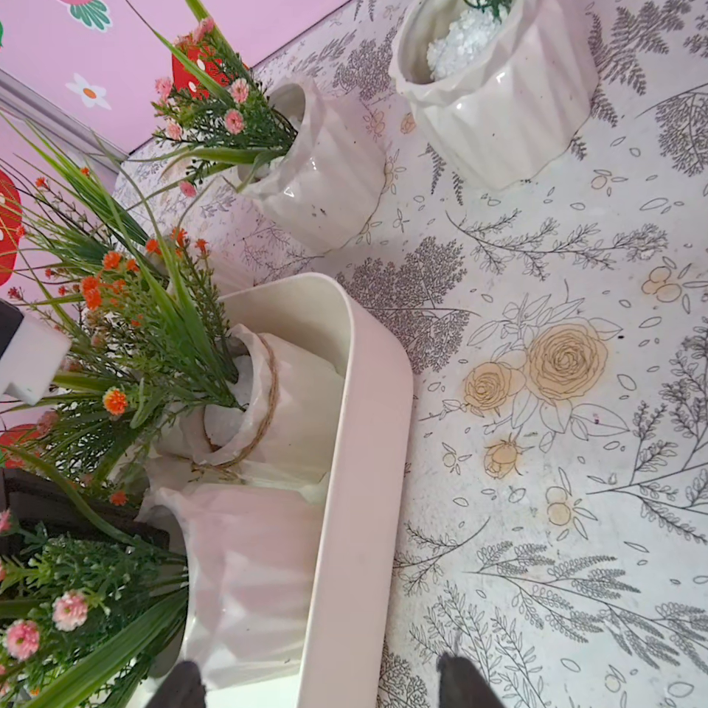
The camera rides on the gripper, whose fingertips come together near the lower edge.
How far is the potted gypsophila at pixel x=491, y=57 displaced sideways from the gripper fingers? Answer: right by 8.0cm
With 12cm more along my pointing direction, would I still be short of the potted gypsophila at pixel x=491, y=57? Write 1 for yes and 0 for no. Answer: 1
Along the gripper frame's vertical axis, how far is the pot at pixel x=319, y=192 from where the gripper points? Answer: up by 6.0cm
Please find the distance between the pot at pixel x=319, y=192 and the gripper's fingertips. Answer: about 31.7cm
